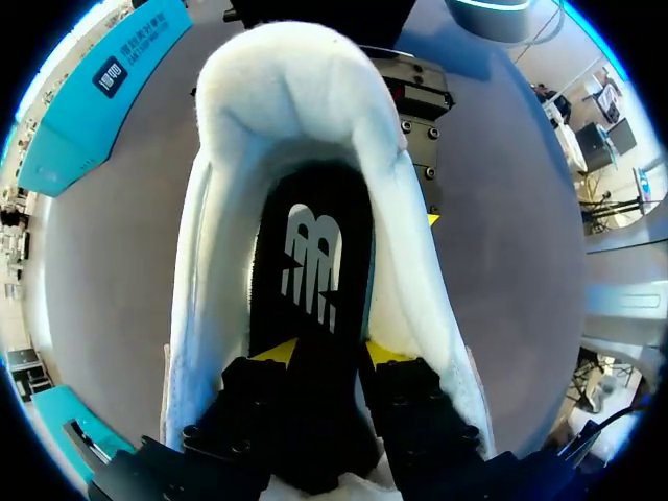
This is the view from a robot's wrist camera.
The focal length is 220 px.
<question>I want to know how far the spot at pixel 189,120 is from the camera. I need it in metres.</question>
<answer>The range from the camera to the spot at pixel 189,120 is 0.152 metres.</answer>
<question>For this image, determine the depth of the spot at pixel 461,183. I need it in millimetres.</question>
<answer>The spot at pixel 461,183 lies at roughly 149 millimetres from the camera.</answer>
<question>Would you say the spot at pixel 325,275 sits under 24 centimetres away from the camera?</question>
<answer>yes</answer>
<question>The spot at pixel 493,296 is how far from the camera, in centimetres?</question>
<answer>Looking through the camera, the spot at pixel 493,296 is about 14.1 centimetres away.</answer>
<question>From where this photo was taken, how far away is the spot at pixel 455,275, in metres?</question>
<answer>The distance from the camera to the spot at pixel 455,275 is 0.142 metres.</answer>
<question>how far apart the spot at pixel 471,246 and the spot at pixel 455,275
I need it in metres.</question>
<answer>Taking depth into account, the spot at pixel 471,246 and the spot at pixel 455,275 are 0.026 metres apart.</answer>
